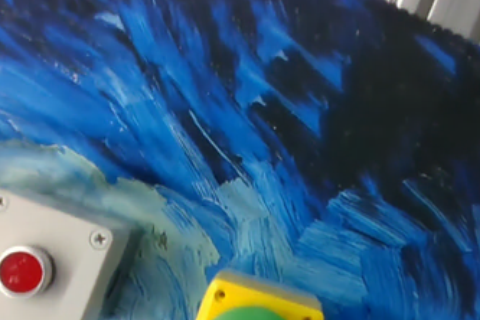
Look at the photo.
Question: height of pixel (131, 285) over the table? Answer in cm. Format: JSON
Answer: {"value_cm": 0}

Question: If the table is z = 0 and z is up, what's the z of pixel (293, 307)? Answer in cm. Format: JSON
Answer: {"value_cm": 7}

